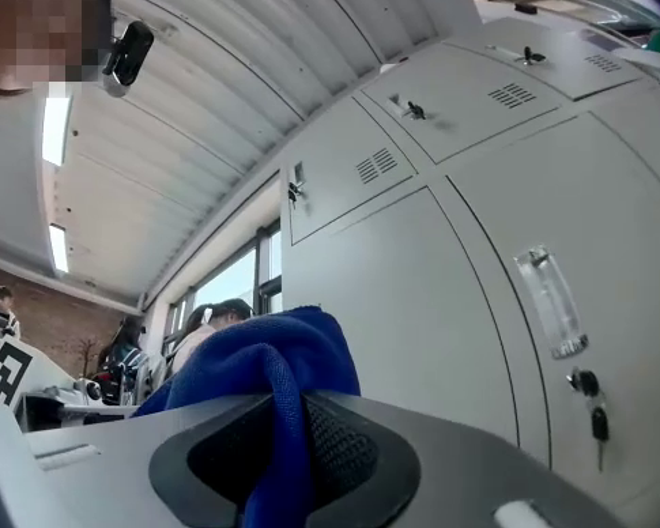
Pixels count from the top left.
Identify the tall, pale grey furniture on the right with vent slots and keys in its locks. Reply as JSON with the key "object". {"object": "metal lockers"}
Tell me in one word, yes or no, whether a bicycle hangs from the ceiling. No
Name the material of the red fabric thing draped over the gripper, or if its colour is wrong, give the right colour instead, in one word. Blue
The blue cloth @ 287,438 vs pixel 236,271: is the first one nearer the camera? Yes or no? Yes.
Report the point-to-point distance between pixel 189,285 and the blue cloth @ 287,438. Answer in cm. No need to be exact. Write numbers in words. Three hundred twenty-three centimetres.
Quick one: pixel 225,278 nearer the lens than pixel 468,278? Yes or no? No.
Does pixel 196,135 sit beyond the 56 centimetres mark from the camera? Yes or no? Yes.
